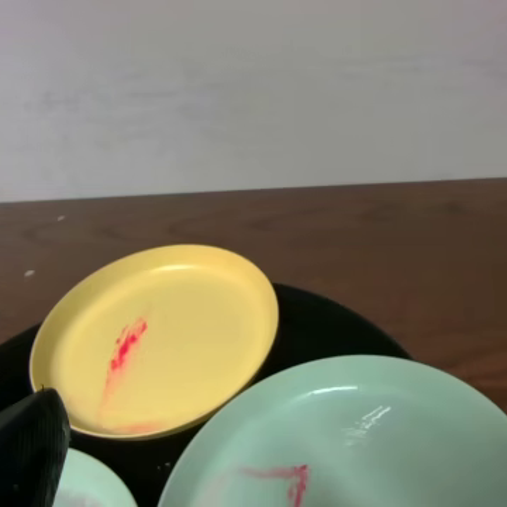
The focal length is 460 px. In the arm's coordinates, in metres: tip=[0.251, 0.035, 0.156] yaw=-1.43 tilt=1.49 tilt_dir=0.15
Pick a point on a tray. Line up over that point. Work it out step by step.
Tray: pixel (324, 323)
Where the gripper would land: below the image
Error right in the image ≈ 0.018 m
Error up in the image ≈ 0.214 m
Image right, in the arm's axes = (cos(yaw), sin(yaw)) = (cos(-1.43), sin(-1.43)) = (0.140, -0.990)
Image up, in the arm's axes = (-sin(yaw), cos(yaw)) = (0.990, 0.140)
Move = error right * image right + error up * image up = 0.018 * (0.140, -0.990) + 0.214 * (0.990, 0.140) = (0.214, 0.012) m
New position = tip + move = (0.251, 0.035) + (0.214, 0.012) = (0.465, 0.047) m
Length of the move = sqrt(0.214^2 + 0.012^2) = 0.214 m
Lined up before moving (within 0.02 m)? 0.214 >= 0.02, so no
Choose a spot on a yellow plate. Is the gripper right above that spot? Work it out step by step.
Yellow plate: pixel (164, 338)
Where the gripper would land: below the image
Error right in the image ≈ -0.107 m
Error up in the image ≈ 0.210 m
Image right, in the arm's axes = (cos(yaw), sin(yaw)) = (cos(-1.43), sin(-1.43)) = (0.140, -0.990)
Image up, in the arm's axes = (-sin(yaw), cos(yaw)) = (0.990, 0.140)
Move = error right * image right + error up * image up = -0.107 * (0.140, -0.990) + 0.210 * (0.990, 0.140) = (0.193, 0.135) m
New position = tip + move = (0.251, 0.035) + (0.193, 0.135) = (0.444, 0.170) m
Length of the move = sqrt(0.193^2 + 0.135^2) = 0.236 m
Lined up (within 0.02 m)? 0.236 >= 0.02, so no
